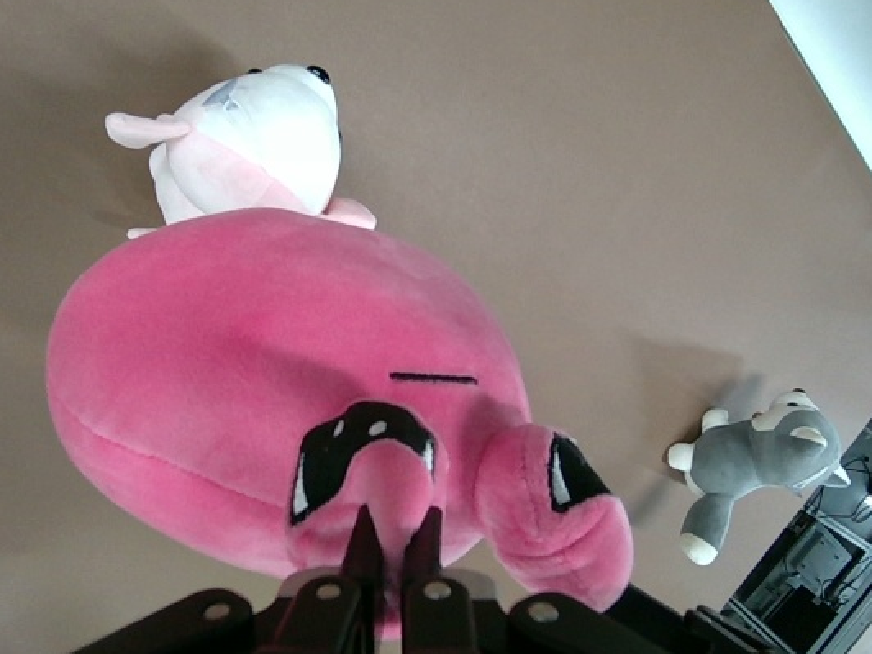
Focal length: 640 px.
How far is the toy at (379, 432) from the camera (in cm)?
20.3
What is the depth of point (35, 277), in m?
0.479
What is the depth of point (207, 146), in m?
0.349
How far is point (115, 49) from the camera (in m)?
0.446
